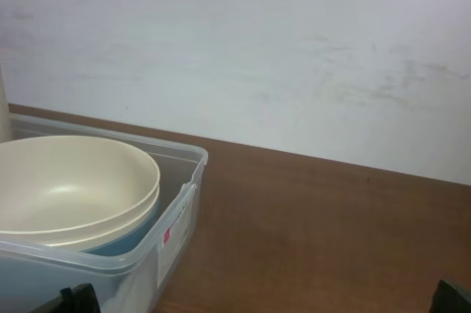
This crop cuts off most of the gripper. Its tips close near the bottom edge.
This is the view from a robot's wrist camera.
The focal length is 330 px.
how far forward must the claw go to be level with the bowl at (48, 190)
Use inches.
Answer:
Still 9.5 inches.
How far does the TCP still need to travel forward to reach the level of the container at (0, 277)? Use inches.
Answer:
4.2 inches.
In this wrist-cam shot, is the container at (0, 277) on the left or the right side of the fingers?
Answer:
Left!
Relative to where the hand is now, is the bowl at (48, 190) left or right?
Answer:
I'd say left.
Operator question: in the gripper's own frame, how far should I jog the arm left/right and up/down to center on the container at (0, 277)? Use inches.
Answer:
Move 7.1 inches to the left and 3.3 inches down.
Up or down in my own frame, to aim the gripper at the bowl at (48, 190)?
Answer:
In the gripper frame, the vertical direction toward the bowl at (48, 190) is down.
